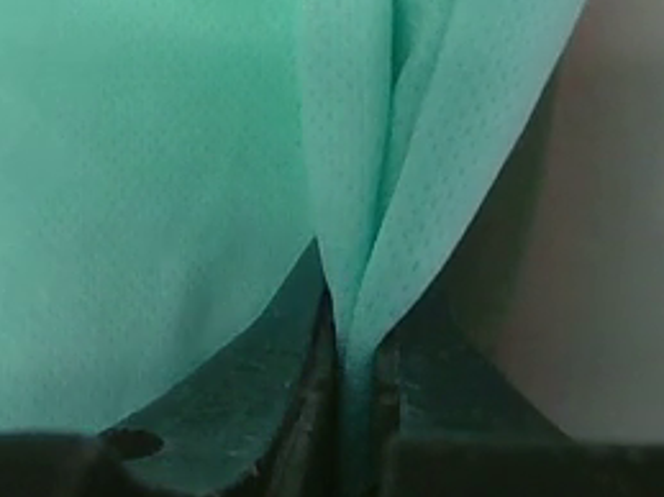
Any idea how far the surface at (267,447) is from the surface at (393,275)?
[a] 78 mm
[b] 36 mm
b
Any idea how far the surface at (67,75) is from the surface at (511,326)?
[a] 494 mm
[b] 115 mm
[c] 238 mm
b
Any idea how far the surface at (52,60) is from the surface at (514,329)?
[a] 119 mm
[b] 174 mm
a
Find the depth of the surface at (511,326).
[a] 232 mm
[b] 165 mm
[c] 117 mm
a
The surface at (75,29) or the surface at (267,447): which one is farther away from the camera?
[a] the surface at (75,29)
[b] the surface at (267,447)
a
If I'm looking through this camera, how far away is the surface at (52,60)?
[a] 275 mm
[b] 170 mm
b
